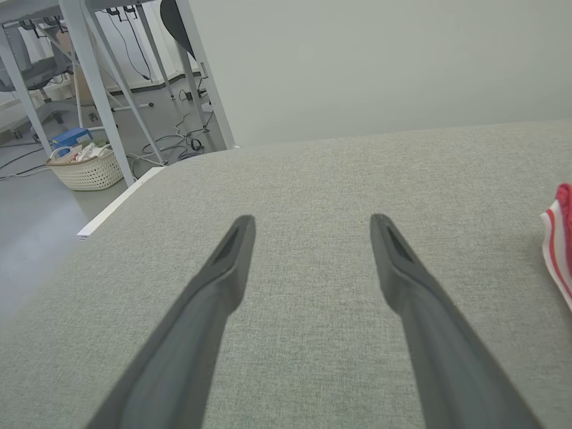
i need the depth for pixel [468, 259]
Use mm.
Roughly 217 millimetres from the viewpoint.
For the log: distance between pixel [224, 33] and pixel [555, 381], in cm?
~74.1 centimetres
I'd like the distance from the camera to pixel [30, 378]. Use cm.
Estimated at 22.8 centimetres.
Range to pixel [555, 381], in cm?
It's about 15.0 centimetres away.
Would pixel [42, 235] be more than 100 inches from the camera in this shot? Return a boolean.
False
